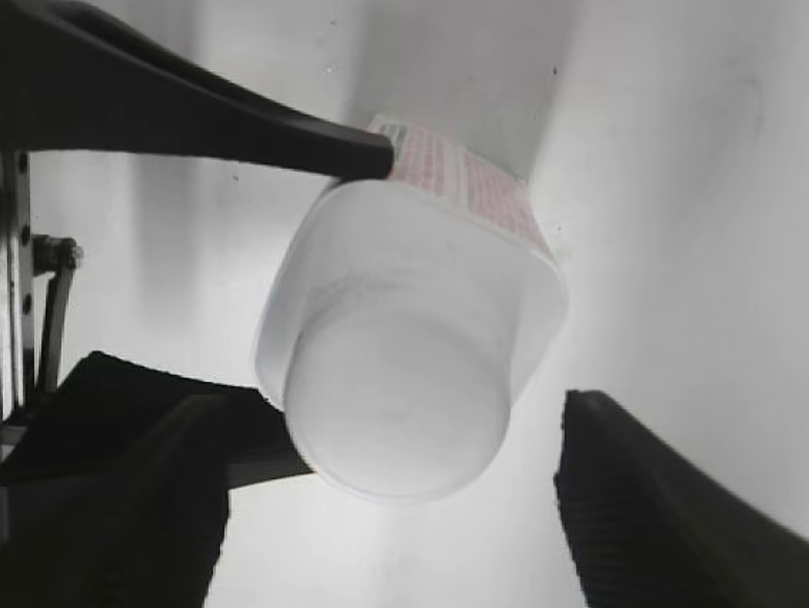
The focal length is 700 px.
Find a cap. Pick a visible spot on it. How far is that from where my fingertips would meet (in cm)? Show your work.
Where the fingertips would meet: at (395, 447), depth ~ 12.1 cm
Cap: at (399, 391), depth ~ 11.6 cm
Ahead = object depth - fingertip depth = 11.6 - 12.1 = -0.5 cm
Right of the fingertips ~ 0.1 cm
Down from the fingertips ~ -1.0 cm
Total distance = sqrt(ahead**2 + right**2 + down**2) = sqrt((-0.5)**2 + 0.1**2 + (-1.0)**2) = 1.1 cm
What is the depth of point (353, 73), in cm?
21.4
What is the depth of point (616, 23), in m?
0.202
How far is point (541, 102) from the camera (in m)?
0.213
